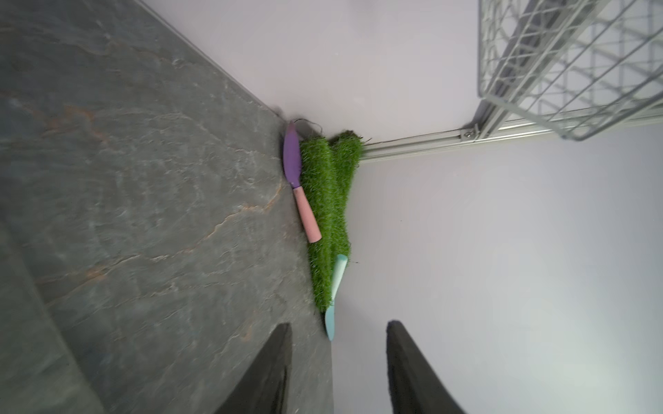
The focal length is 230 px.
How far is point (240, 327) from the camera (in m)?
0.283
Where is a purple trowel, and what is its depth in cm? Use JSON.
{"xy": [291, 143], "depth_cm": 42.1}
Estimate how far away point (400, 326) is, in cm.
8.9
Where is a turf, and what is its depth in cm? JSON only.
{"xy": [330, 158], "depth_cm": 46.6}
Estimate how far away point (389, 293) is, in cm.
61.5
